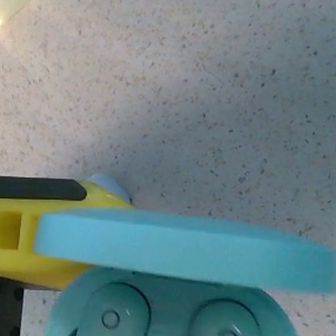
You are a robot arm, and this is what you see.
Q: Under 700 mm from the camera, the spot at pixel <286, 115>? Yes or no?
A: Yes
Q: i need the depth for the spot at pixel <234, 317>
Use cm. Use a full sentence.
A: From where the picture was taken, the spot at pixel <234, 317> is about 10.2 cm away.
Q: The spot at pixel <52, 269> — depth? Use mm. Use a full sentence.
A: The estimated depth of the spot at pixel <52, 269> from the camera is 113 mm.
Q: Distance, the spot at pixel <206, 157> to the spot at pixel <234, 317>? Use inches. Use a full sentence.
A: Measured point to point, the spot at pixel <206, 157> and the spot at pixel <234, 317> are 9.9 in apart.
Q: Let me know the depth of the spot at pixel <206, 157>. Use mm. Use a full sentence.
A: From where the picture was taken, the spot at pixel <206, 157> is about 351 mm away.
